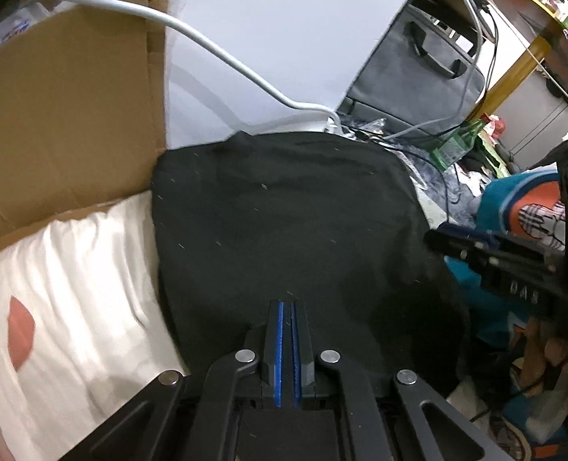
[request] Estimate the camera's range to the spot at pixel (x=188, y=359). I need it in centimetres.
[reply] 14.4 centimetres from the camera.
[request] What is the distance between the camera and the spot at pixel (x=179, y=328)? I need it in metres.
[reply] Looks like 0.146 metres.
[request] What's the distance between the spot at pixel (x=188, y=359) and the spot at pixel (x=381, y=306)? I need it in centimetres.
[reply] Roughly 15.8 centimetres.
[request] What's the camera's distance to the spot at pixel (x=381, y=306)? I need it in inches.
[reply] It's 7.4 inches away.
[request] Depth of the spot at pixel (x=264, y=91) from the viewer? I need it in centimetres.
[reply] It's roughly 20.8 centimetres from the lens.
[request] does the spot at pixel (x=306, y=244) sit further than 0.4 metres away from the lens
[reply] no
